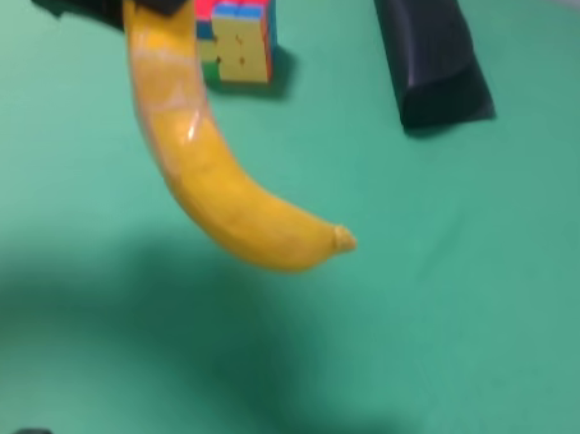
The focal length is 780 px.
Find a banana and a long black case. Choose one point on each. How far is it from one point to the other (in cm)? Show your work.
Banana: pixel (206, 170), depth ≈ 34.3 cm
Long black case: pixel (429, 50), depth ≈ 56.4 cm
Difference in the image plane ≈ 16.9 cm
Depth difference = 56.4 − 34.3 = 22.1 cm
Straight-line distance = √(difference in the image plane² + depth difference²) = √(16.9² + 22.1²) = 27.8 cm
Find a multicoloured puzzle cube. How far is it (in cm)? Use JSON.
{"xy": [236, 29], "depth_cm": 58.0}
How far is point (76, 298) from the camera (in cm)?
46.8
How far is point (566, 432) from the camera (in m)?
0.408
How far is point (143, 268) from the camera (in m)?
0.483
